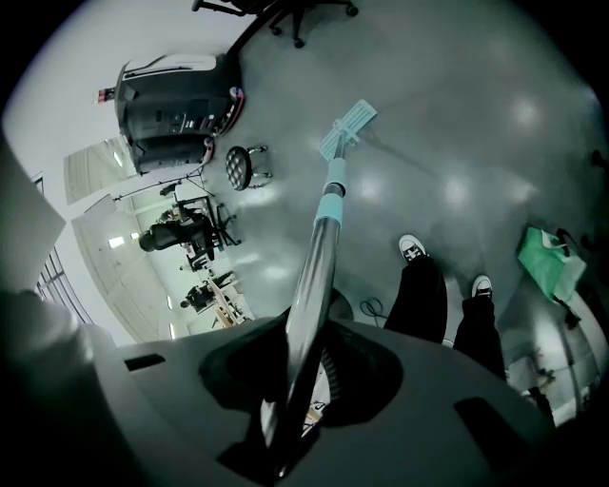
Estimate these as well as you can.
Q: What is the direct line distance between the surface at column 378, row 230 and the surface at column 219, row 221 in m?
A: 1.98
Q: What distance separates the surface at column 378, row 230 from the camera in m?
A: 0.71
Q: Let me know the depth of the surface at column 285, row 302. Use m.
A: 1.74
Q: Am I right that the surface at column 311, row 152 is closer to the camera than the surface at column 177, row 276, or not? (Y/N)
A: Y
Q: Where along the depth axis is the surface at column 258, row 312, counting from the camera in m?
A: 2.90
Q: is the surface at column 219, row 221 nearer to camera compared to the surface at column 380, row 279
(Y/N)
A: N
